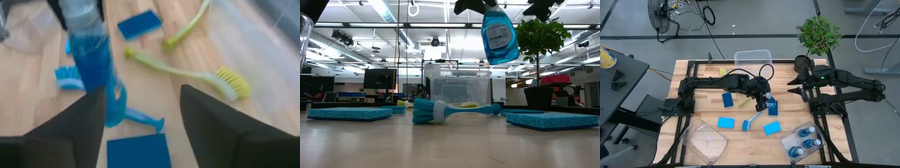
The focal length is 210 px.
<question>What side-to-side motion aligns the claw with the bottle at pixel (92,51)?</question>
<answer>4.1cm left</answer>
<question>From the fingertips, how far forward (along the gripper axis) is the bottle at pixel (92,51)?</question>
<answer>about 9.0cm</answer>
